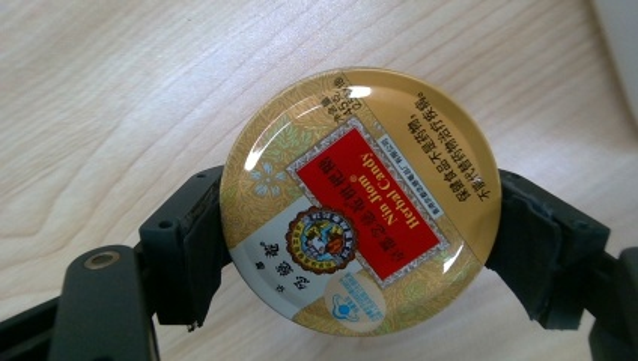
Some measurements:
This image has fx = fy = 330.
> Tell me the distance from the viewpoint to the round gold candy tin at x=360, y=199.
Depth: 2.8 in.
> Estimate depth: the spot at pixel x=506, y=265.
Approximately 3.1 in.
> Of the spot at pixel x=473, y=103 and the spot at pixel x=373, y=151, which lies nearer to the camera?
That would be the spot at pixel x=373, y=151.
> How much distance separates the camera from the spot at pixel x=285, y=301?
Approximately 3.0 in.
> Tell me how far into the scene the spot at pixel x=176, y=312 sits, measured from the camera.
Roughly 2.7 in from the viewpoint.
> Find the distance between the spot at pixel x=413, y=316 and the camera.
Depth: 3.0 in.
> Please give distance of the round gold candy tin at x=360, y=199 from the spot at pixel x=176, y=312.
I get 1.8 in.
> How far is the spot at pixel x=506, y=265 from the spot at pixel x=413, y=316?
1.0 in
